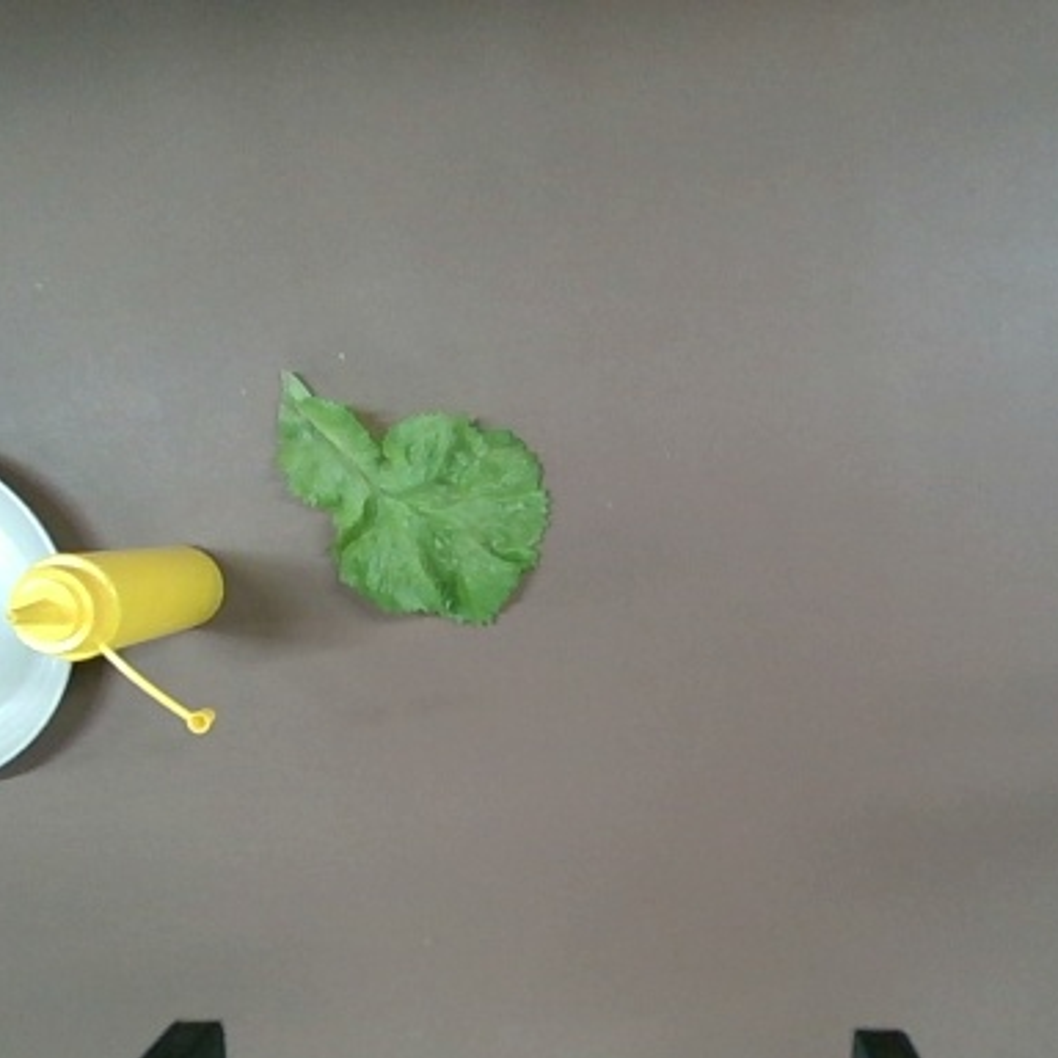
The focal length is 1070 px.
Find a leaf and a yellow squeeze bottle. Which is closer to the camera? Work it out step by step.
Leaf: at (436, 508), depth ≈ 59.5 cm
Yellow squeeze bottle: at (89, 604), depth ≈ 46.3 cm
Comparison: 46.3 < 59.5
Answer: yellow squeeze bottle
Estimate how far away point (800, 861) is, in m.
0.637
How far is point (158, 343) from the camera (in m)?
0.587
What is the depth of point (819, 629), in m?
0.615
